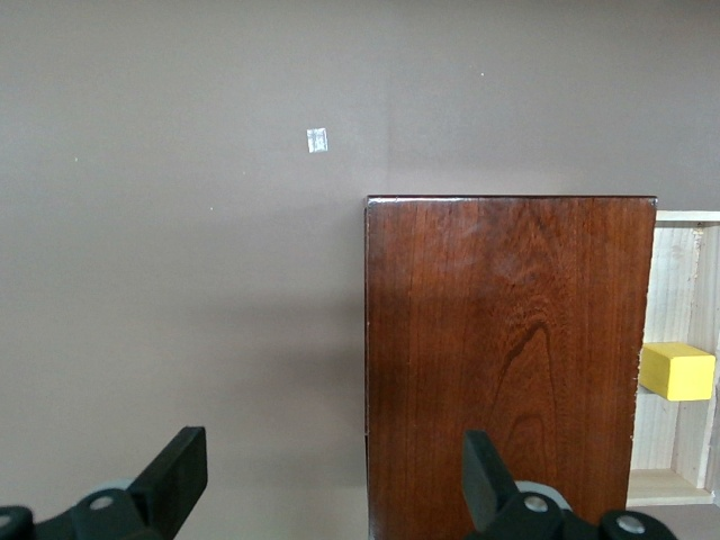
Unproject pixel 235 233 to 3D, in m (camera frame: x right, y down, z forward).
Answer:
(-0.171, -0.055, 0.582)

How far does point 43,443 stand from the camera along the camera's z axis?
62.2 centimetres

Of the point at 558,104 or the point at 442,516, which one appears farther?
the point at 558,104

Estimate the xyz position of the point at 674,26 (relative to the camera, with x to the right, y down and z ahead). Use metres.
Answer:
(0.399, -0.319, 0.556)

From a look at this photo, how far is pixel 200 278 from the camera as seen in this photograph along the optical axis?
1.937 feet

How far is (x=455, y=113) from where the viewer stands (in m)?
0.565

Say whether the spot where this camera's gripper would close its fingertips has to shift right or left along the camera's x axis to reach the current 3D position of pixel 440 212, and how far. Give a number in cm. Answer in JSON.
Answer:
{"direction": "right", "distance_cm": 7.7}

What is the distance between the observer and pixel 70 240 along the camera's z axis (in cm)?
57.8

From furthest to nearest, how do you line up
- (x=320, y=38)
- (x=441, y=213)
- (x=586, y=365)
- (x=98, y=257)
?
1. (x=98, y=257)
2. (x=320, y=38)
3. (x=586, y=365)
4. (x=441, y=213)

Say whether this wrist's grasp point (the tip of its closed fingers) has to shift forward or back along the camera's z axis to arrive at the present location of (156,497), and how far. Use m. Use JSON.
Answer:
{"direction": "back", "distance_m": 0.047}

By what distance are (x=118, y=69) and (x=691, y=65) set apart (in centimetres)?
73.6

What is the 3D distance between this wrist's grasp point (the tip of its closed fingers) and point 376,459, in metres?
0.271

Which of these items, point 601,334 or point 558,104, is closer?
point 601,334

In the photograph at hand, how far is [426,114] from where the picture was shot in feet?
1.853

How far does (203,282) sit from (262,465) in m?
0.281

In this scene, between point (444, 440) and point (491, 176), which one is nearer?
point (444, 440)

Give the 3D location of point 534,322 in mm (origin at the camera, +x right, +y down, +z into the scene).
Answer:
(156, 43, 395)

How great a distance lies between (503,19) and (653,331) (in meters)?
0.422

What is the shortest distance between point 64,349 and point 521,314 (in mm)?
600

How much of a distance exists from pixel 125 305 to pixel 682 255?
2.283 feet

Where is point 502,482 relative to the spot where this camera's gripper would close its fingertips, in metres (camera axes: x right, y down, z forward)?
(0.047, -0.007, -0.050)

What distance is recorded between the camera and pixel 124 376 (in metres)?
0.610

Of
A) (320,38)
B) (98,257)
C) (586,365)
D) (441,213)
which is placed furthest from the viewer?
(98,257)

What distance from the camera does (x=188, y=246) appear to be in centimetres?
58.3

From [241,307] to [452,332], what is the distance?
322 millimetres

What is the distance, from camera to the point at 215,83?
1.809 ft

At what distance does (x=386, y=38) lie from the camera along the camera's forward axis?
54.8 centimetres
